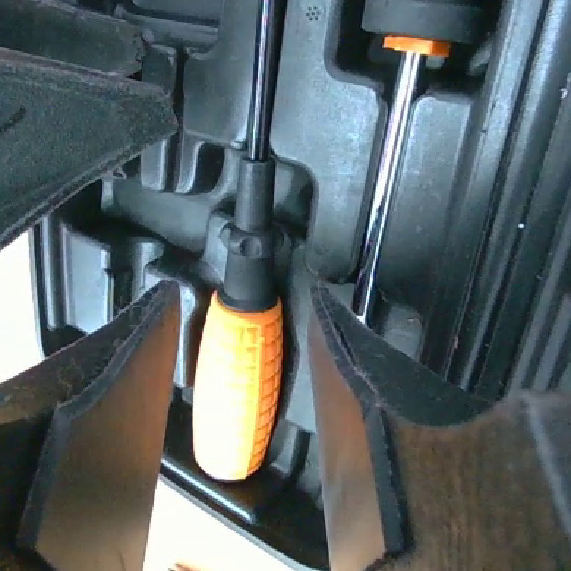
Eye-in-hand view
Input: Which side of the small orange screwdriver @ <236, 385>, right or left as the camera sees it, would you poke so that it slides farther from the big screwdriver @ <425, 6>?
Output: Right
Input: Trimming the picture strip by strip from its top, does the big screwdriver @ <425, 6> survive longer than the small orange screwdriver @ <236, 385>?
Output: No
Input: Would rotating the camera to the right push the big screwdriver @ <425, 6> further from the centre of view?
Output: No
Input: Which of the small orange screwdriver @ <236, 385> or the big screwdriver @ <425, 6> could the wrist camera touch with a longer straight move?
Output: The small orange screwdriver
